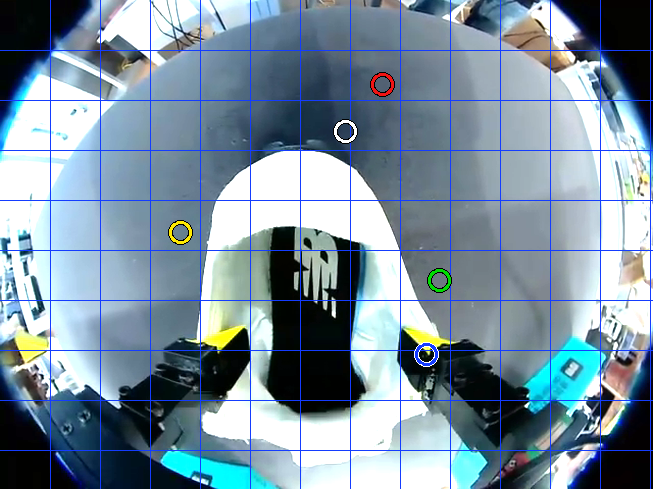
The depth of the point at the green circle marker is 17.8cm.
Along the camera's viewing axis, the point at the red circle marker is 15.1cm out.
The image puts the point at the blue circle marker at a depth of 7.1cm.
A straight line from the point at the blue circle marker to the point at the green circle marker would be 12.5cm long.
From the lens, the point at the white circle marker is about 15.8cm away.
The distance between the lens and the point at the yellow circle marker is 16.6cm.
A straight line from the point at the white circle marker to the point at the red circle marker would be 6.6cm long.
